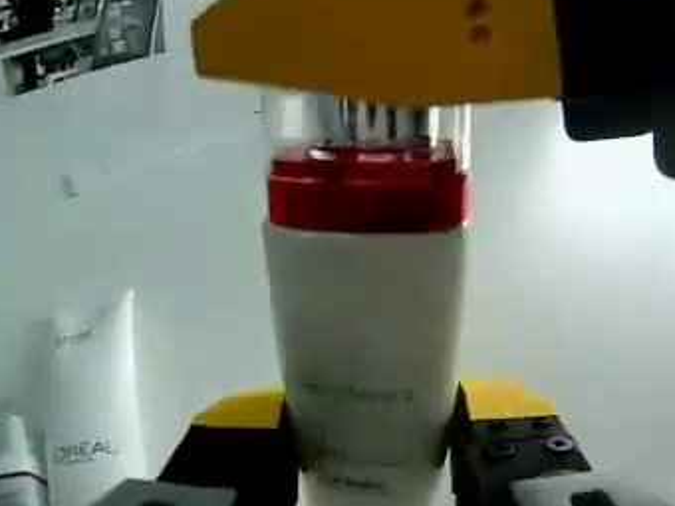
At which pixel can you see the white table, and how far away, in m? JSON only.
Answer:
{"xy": [624, 310], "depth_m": 0.215}

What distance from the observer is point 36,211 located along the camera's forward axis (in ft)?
1.02

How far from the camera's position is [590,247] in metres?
0.27

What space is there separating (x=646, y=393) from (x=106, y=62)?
7.565 feet

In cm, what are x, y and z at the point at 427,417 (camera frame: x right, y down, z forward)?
(1.8, 3.5, 8.1)

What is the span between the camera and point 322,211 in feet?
0.21

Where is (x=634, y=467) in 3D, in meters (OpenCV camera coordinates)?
(0.130, 0.105, 0.137)

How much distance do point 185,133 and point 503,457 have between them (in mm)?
451

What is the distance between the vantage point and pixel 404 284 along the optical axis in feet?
0.22

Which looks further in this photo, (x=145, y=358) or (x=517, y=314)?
(x=517, y=314)

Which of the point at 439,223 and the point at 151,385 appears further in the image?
the point at 151,385

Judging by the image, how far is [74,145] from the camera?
42.5 cm

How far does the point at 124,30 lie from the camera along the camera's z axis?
1.68 metres

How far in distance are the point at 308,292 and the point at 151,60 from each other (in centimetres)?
93.2

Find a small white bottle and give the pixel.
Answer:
[14,479]

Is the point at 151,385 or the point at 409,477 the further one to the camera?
the point at 151,385

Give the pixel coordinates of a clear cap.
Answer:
[366, 127]

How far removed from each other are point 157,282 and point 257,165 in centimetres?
16.3

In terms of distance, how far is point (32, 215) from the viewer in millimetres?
305

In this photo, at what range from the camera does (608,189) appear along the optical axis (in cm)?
33.2
